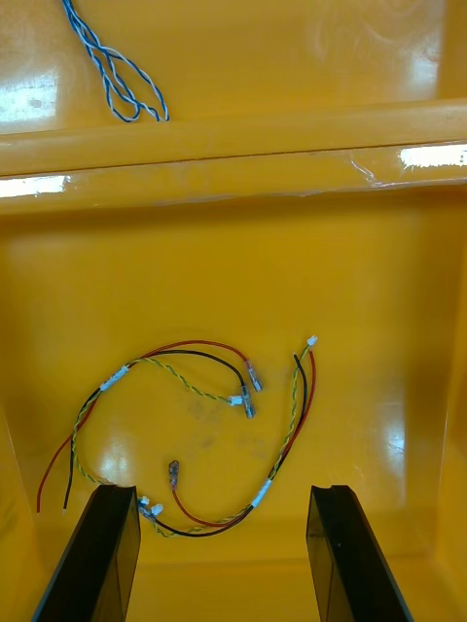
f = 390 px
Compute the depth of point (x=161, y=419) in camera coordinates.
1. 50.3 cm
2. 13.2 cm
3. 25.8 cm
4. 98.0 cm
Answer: 3
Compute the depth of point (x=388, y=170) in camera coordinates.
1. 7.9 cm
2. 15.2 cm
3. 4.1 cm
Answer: 2
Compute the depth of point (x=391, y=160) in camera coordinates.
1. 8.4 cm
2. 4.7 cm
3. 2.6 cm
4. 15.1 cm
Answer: 4
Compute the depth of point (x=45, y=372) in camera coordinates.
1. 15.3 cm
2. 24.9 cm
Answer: 2
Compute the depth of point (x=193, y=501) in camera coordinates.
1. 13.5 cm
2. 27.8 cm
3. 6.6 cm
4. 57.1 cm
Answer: 2
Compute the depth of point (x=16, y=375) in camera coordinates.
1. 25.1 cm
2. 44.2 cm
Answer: 1
